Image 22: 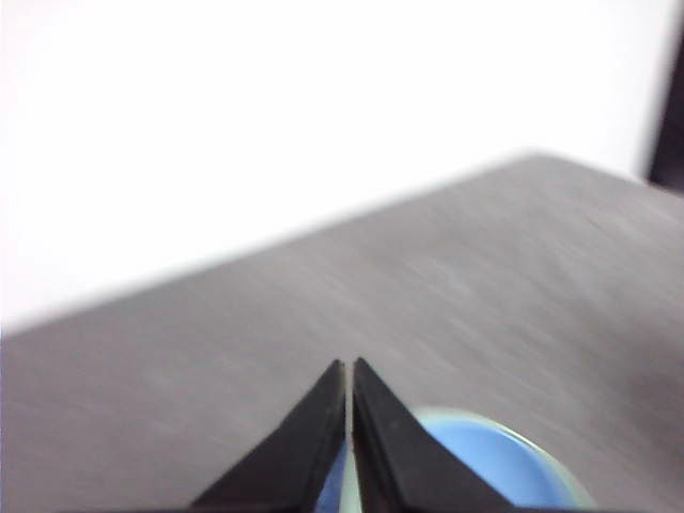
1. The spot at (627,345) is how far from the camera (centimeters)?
59.1
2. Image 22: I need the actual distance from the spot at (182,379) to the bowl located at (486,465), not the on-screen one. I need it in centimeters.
33.3
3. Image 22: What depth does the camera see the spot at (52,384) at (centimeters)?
54.0
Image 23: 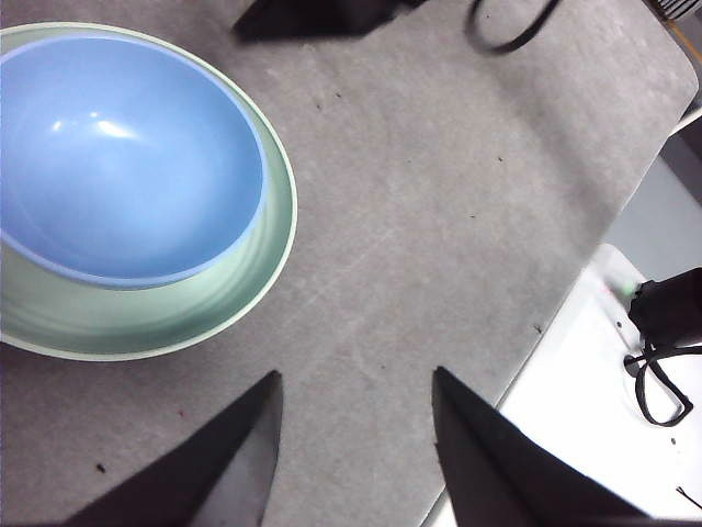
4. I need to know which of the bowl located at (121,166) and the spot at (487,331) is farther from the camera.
spot at (487,331)
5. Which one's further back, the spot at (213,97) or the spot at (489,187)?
spot at (489,187)
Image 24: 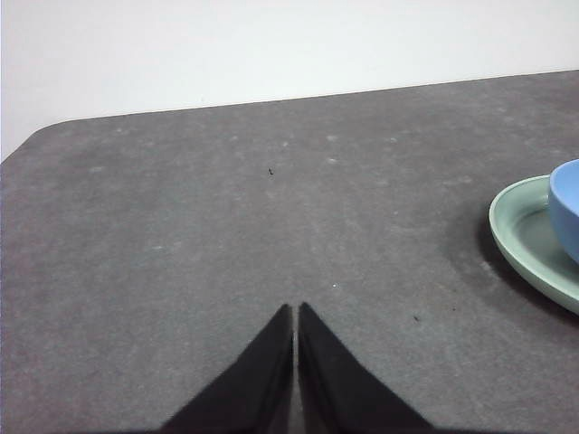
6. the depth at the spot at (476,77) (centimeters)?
75.0
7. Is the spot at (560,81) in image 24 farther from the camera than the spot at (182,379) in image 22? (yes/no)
yes
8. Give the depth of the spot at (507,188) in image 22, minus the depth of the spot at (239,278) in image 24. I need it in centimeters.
66.5
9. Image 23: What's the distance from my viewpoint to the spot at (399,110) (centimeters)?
43.0
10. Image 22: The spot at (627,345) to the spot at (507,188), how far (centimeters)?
46.5
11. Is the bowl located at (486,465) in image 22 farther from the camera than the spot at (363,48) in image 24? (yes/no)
no
